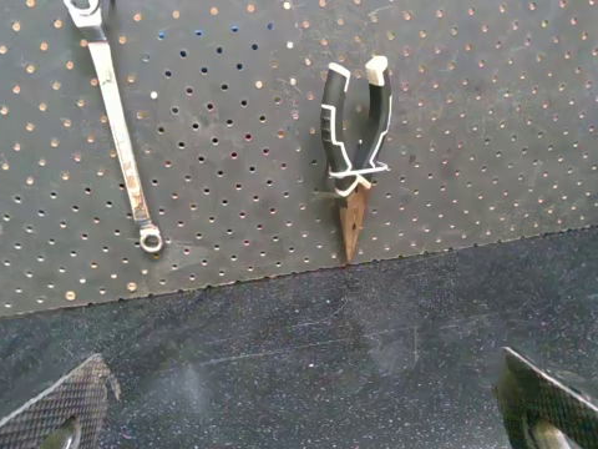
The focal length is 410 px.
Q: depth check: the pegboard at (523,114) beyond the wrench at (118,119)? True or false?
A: True.
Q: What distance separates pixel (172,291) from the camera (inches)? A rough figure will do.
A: 14 in.
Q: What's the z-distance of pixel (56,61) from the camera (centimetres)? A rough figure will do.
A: 27 cm.
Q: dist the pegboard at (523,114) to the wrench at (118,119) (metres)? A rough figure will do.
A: 0.33 m.
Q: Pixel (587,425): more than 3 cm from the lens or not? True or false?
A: True.
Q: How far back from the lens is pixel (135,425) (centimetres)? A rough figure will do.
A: 25 cm.
